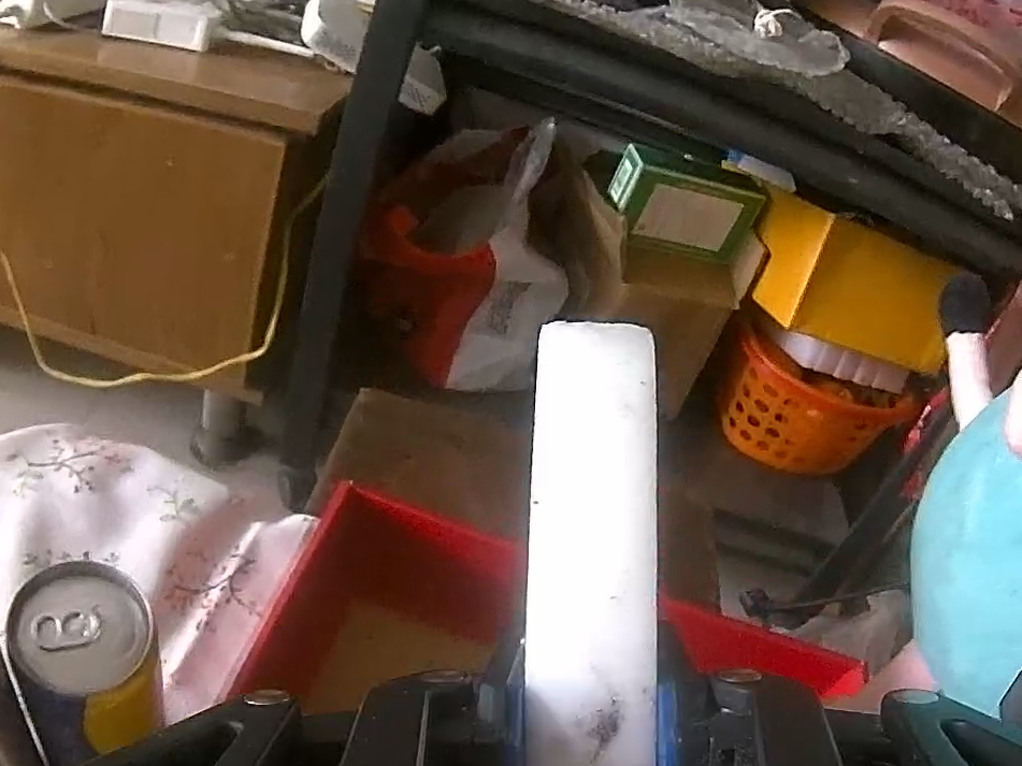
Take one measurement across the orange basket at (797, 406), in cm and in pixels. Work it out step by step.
Physical size ≈ 18.9 cm
Edges: (719, 368), (875, 443)
Apparent size = √((875 − 719)² + (443 − 368)²) = 173 px
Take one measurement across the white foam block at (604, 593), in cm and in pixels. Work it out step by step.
Physical size ≈ 1.9 cm
Edges: (526, 593), (658, 594)
Apparent size = √((658 − 526)² + (594 − 593)²) = 132 px
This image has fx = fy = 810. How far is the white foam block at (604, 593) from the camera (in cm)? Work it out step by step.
Distance = focal length × physical size ÷ apparent size = 810 × 1.9 ÷ 132 = 11.7 cm
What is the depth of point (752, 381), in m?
0.813
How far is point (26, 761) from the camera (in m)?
0.214
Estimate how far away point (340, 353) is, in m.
0.731
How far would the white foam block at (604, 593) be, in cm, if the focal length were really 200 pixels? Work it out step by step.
Distance = focal length × physical size ÷ apparent size = 200 × 1.9 ÷ 132 = 2.9 cm
